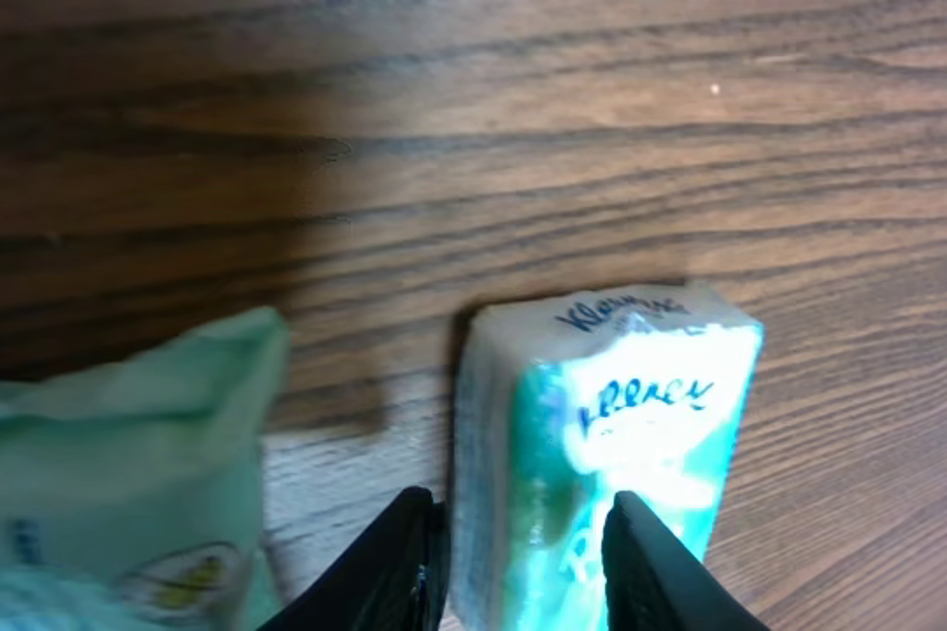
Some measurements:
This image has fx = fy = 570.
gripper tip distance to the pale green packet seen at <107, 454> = 6.0cm
